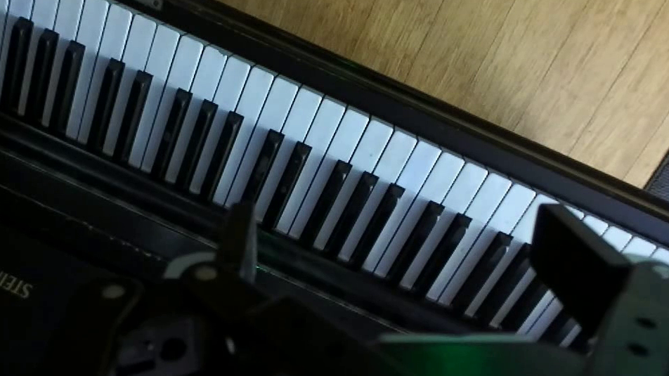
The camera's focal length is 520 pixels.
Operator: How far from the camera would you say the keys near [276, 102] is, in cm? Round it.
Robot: 47 cm
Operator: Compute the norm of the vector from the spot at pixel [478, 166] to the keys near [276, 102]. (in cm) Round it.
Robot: 19 cm
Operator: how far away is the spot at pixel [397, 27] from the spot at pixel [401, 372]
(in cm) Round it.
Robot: 120 cm
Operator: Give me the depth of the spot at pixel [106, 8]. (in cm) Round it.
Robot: 46 cm
